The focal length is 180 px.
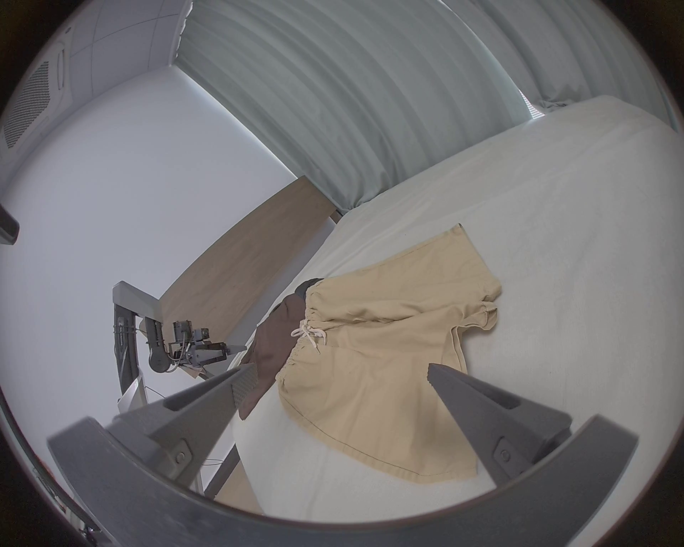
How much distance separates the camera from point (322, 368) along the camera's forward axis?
0.37 m

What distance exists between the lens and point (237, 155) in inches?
44.56

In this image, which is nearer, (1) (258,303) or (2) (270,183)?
(1) (258,303)

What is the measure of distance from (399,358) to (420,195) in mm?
666

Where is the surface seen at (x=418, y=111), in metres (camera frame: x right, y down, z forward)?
(0.417, -0.870, 0.749)

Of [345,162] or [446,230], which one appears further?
[345,162]

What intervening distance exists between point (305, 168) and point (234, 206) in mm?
620

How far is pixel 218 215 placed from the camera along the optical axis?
3.288 feet

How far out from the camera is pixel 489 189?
38.7 centimetres

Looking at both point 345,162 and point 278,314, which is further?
point 345,162

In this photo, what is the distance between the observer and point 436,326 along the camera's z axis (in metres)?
0.24

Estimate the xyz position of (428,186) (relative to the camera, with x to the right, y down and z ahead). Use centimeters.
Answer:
(38.0, -37.7, 71.1)

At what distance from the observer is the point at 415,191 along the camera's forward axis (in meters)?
0.78

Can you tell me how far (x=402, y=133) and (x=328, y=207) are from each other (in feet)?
2.56

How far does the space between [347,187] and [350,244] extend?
717mm

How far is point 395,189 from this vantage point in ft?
3.41

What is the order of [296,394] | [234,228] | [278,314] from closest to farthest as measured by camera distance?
[296,394], [278,314], [234,228]

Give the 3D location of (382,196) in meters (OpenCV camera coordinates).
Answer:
(0.274, -0.506, 1.142)

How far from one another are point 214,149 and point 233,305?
1.14 meters

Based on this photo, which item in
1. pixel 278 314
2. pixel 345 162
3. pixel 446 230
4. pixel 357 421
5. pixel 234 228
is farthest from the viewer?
pixel 345 162

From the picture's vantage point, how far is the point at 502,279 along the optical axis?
22.3 centimetres

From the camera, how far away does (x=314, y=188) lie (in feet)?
4.64

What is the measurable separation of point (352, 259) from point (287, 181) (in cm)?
107.5
